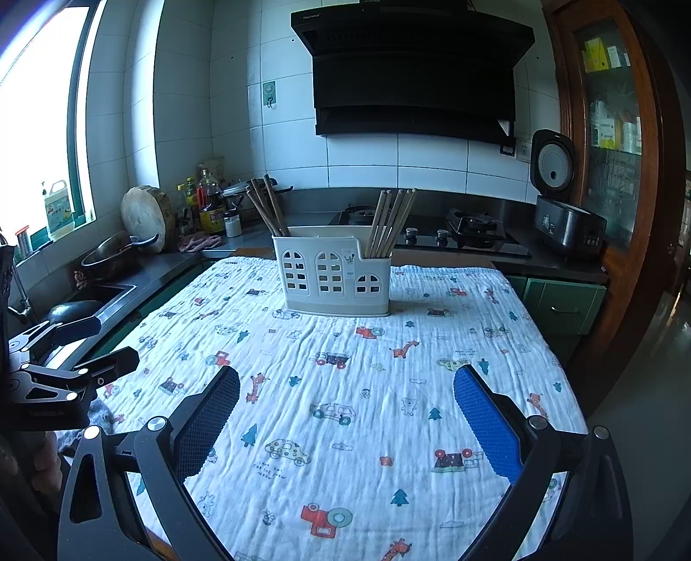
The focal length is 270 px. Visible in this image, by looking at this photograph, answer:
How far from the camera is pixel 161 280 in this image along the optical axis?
719mm

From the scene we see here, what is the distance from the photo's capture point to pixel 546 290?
26.86 inches

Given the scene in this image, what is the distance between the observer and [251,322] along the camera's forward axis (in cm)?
46.2

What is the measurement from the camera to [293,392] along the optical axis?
0.318 meters

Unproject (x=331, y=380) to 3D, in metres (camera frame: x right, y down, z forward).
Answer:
(-0.017, 0.112, 0.334)

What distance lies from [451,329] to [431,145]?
0.977 metres

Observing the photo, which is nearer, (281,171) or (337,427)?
(337,427)

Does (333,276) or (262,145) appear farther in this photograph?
(262,145)

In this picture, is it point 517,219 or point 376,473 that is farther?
point 517,219

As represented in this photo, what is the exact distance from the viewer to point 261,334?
424 millimetres

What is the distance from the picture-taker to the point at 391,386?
1.052ft

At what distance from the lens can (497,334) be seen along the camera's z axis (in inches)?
15.63

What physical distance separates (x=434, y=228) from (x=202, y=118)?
50.99 inches

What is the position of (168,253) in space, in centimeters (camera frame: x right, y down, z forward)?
(-71.2, -16.6, 89.8)

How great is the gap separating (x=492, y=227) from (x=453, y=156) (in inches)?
16.15

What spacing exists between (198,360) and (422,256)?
59.2cm

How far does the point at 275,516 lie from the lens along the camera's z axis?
0.176 metres
